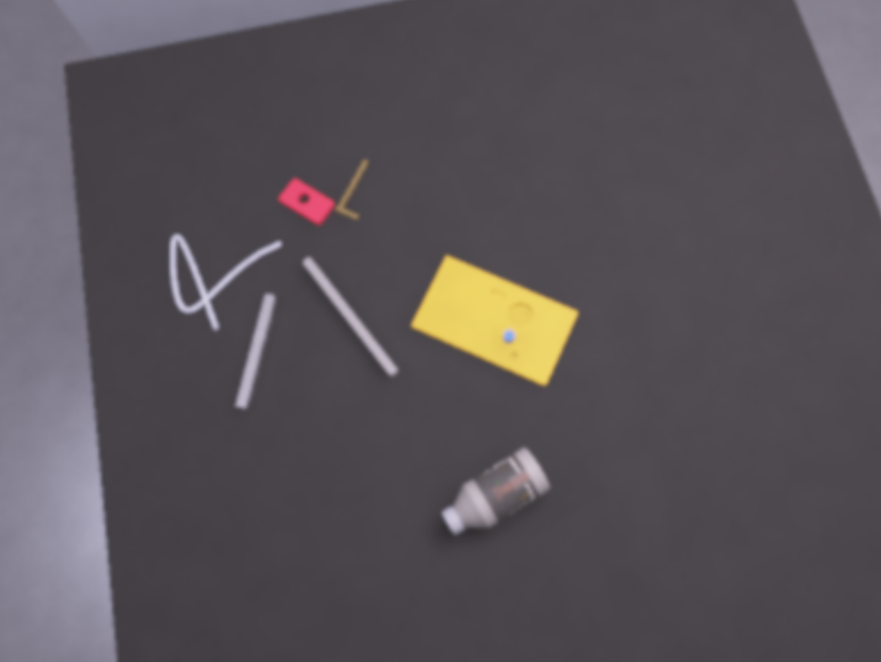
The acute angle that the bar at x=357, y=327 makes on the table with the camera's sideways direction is 53°.
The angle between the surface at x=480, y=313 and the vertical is 90°.
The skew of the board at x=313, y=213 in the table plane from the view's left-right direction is 34°.
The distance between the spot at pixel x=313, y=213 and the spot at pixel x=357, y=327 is 0.176 metres.
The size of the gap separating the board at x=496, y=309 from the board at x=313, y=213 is 0.173 metres.
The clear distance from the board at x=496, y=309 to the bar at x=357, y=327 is 0.050 metres.
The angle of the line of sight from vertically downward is 17°.
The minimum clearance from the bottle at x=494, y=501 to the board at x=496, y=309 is 0.089 metres.
